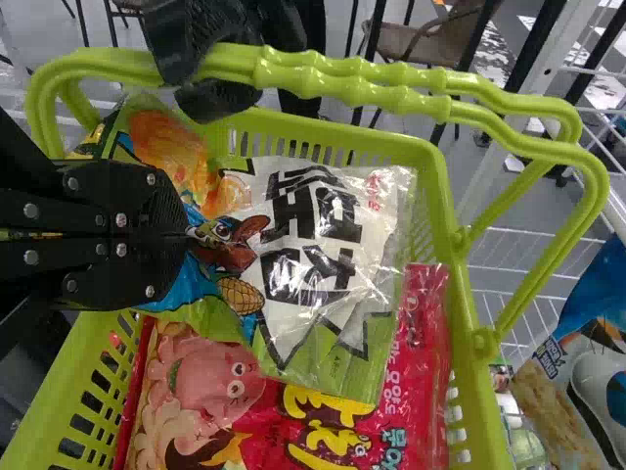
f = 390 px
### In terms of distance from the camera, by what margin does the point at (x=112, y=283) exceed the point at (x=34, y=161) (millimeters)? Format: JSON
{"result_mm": 25}

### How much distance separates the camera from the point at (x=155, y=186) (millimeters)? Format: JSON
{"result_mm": 146}

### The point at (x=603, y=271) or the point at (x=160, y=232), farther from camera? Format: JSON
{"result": "point at (x=603, y=271)"}

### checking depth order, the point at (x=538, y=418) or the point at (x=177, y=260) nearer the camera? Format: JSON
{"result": "point at (x=177, y=260)"}

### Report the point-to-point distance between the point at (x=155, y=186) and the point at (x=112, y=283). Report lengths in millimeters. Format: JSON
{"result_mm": 40}

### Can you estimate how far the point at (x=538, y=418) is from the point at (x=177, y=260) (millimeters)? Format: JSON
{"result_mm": 410}

